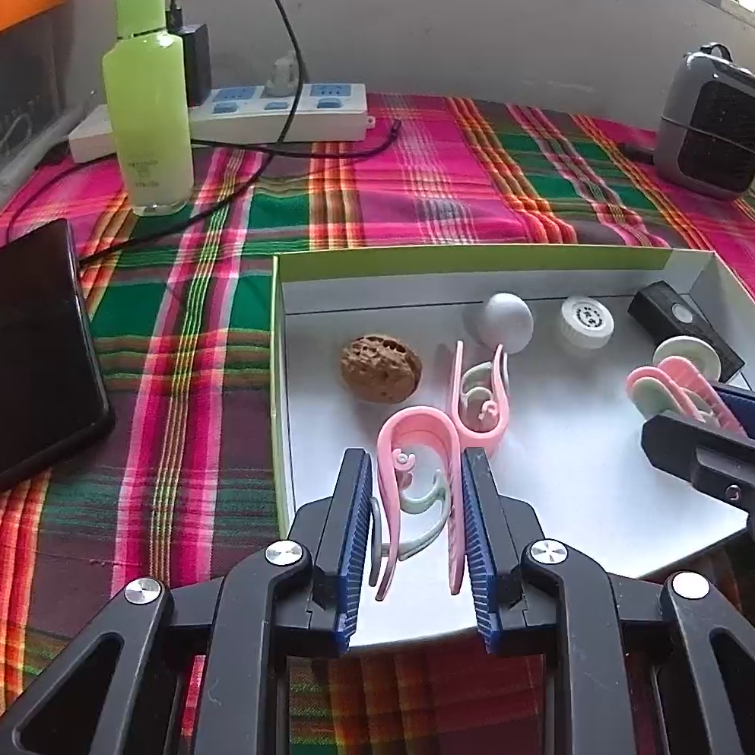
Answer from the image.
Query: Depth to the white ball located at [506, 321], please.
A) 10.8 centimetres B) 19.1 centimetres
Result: B)
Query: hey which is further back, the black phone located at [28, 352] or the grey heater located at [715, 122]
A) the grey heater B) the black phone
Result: A)
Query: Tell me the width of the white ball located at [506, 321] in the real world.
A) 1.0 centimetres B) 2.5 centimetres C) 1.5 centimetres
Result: B)
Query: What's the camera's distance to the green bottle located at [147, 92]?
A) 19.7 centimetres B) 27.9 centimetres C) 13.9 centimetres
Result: A)
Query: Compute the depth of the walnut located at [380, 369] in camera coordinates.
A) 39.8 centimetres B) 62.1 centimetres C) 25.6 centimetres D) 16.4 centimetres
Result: D)
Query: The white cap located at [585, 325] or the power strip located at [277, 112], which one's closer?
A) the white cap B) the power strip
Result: A)
